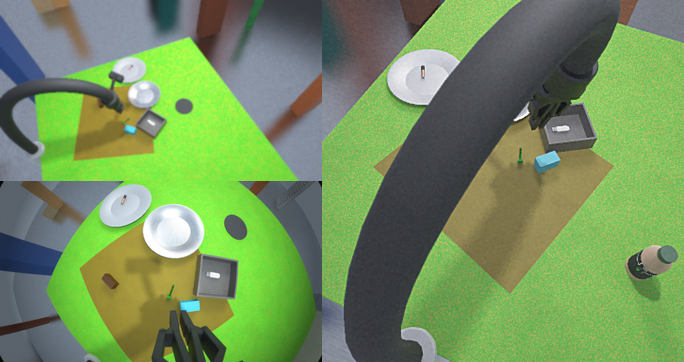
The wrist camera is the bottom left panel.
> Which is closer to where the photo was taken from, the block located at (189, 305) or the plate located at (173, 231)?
the block
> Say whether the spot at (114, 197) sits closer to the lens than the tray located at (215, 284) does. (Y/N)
N
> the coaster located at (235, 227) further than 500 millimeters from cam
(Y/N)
N
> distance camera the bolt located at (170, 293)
~320 millimeters
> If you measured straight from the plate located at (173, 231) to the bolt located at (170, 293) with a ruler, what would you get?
~191 millimeters
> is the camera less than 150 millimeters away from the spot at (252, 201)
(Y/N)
N
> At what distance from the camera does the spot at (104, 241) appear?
~362 millimeters
